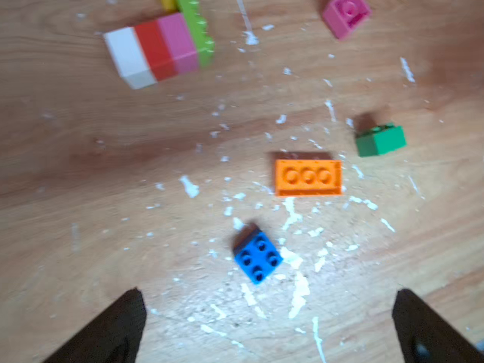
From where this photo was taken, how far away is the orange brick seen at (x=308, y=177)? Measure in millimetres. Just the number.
239

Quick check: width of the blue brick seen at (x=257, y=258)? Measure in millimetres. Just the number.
31

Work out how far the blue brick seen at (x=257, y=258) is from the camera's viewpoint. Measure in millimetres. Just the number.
214

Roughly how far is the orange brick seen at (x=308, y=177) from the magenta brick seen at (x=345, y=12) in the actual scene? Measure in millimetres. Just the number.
151

